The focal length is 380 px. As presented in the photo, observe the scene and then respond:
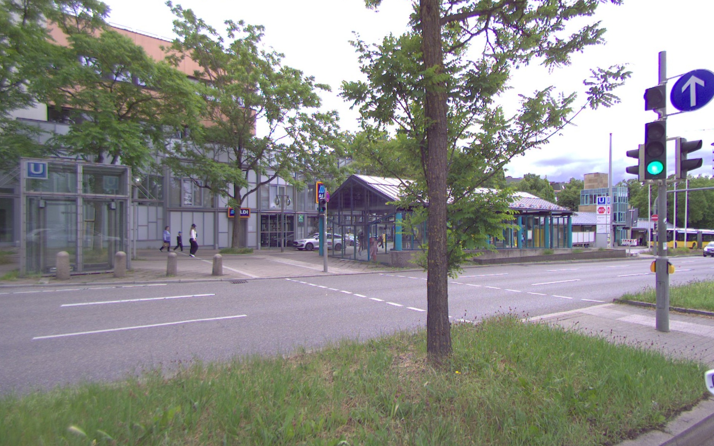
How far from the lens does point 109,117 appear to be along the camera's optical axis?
47.2 feet

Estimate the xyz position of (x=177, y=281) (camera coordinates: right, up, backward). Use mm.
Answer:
(-5548, -1753, -11636)

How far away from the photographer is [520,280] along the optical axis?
39.3 feet

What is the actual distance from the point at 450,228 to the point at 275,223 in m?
29.0

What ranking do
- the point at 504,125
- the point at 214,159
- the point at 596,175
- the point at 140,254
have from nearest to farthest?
the point at 504,125
the point at 140,254
the point at 214,159
the point at 596,175

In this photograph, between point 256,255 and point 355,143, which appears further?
point 256,255

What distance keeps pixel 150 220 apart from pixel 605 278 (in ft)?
85.0

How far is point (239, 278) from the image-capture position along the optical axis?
42.1 feet

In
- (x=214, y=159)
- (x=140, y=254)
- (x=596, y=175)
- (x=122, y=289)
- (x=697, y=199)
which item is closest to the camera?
(x=122, y=289)

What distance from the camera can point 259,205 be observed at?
3083 cm

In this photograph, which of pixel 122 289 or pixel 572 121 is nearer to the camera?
pixel 572 121

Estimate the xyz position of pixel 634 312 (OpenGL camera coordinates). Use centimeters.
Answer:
(522, -161, -702)

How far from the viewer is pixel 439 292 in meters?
9.28

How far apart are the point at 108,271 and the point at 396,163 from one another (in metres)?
12.4

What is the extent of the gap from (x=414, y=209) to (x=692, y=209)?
3514 inches

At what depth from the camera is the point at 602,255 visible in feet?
89.9

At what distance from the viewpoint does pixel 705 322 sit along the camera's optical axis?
619 cm

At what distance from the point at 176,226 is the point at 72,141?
12.9 metres

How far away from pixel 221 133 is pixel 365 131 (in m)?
20.8

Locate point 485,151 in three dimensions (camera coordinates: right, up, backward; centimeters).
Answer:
(137, 73, -399)

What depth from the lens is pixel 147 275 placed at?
12.1m

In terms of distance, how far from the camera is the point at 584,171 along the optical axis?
63685mm

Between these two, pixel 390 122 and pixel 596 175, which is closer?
pixel 390 122
